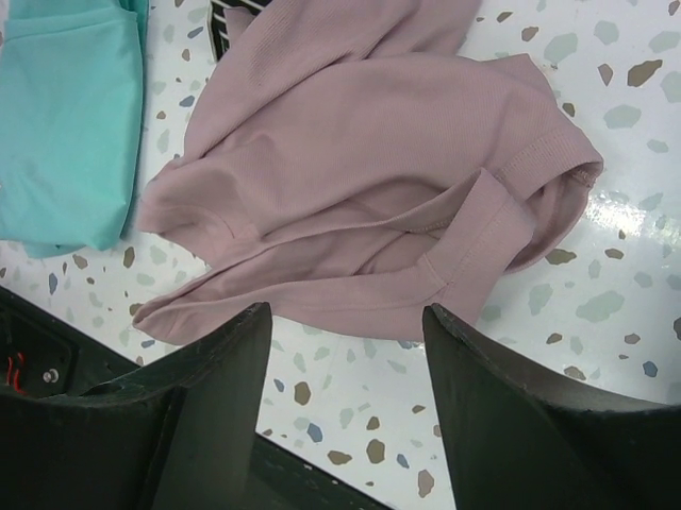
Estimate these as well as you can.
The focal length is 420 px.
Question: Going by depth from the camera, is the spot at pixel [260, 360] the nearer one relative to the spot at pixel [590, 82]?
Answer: Yes

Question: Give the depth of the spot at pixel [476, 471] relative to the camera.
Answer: About 8.8 cm

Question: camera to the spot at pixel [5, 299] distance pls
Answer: About 42.7 cm

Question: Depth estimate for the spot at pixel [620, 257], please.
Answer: About 25.7 cm

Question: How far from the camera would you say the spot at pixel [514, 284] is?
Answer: About 27.8 cm

